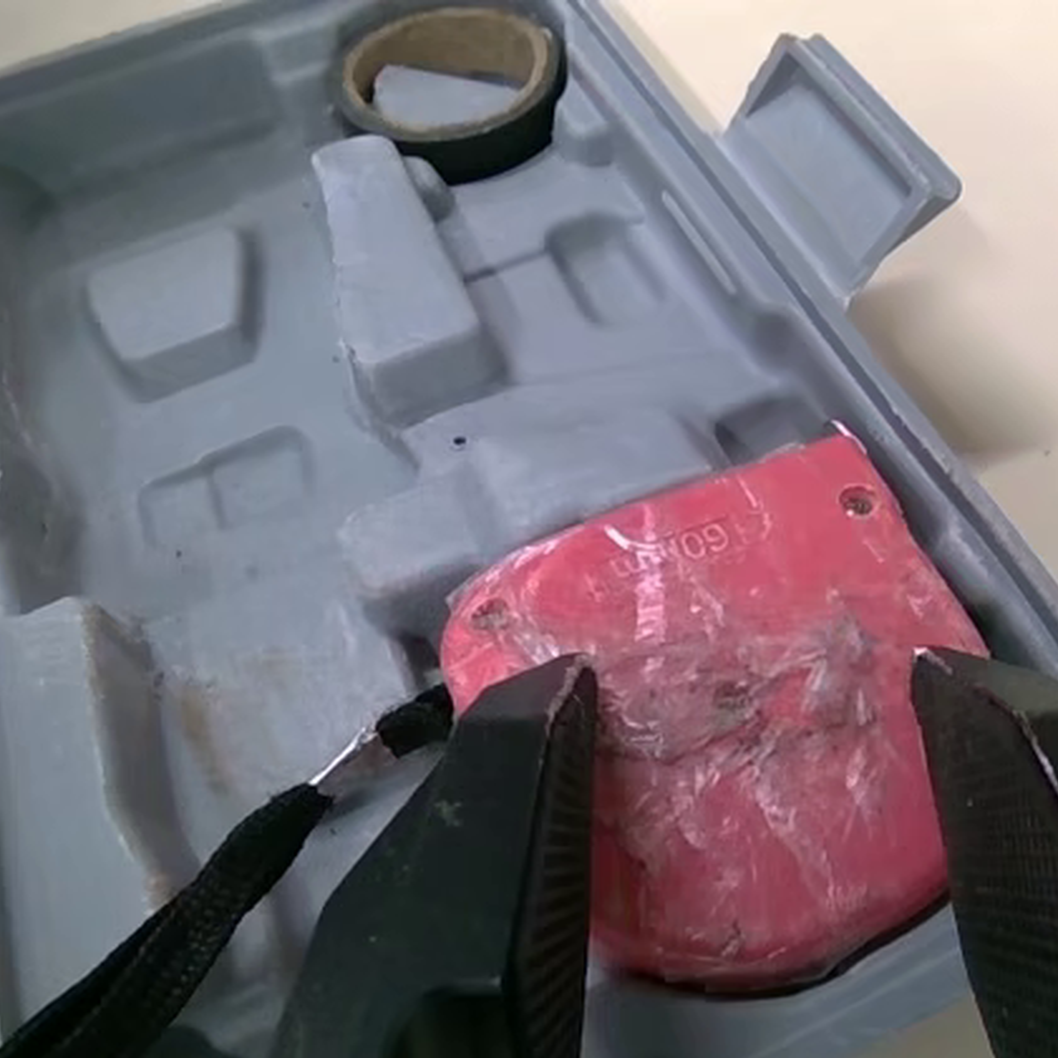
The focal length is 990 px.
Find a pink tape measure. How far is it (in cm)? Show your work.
Pixel: (714, 729)
Edges: (622, 506), (872, 938)
Span in the image = √((872 − 622)² + (938 − 506)²) = 499 px
Real span ≈ 5.4 cm
Depth = focal length × real span ÷ span in the image = 990 × 5.4 ÷ 499 = 10.7 cm
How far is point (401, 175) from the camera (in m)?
0.153
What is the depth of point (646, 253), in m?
0.144
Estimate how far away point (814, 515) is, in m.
0.113
